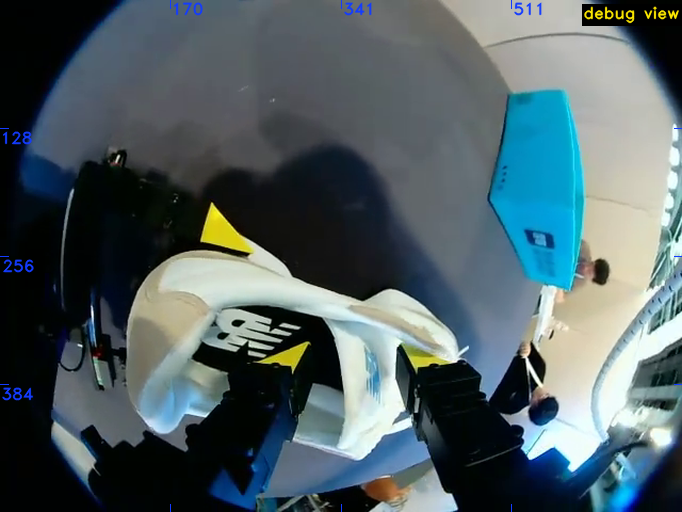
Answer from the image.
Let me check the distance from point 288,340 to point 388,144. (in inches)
Approximately 7.3 inches.
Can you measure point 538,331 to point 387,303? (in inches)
Approximately 71.4 inches.
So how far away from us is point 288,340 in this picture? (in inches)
Approximately 5.4 inches.
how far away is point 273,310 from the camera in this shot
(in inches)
Approximately 4.9 inches.
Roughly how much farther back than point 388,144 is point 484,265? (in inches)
Approximately 5.2 inches.
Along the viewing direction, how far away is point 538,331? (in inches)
Approximately 49.4 inches.
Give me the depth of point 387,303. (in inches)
Approximately 8.0 inches.
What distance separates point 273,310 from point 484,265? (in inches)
Approximately 12.7 inches.
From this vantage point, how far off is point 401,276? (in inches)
Approximately 9.0 inches.
